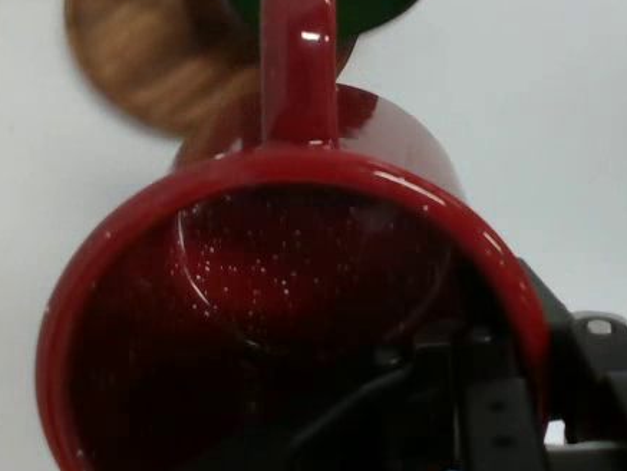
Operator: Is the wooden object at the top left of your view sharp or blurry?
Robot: Blurry
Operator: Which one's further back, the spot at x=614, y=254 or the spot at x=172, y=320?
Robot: the spot at x=614, y=254
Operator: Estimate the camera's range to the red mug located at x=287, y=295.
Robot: 22.6 cm
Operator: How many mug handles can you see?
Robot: One
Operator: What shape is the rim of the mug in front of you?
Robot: Round
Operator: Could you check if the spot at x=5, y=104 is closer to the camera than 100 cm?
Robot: yes
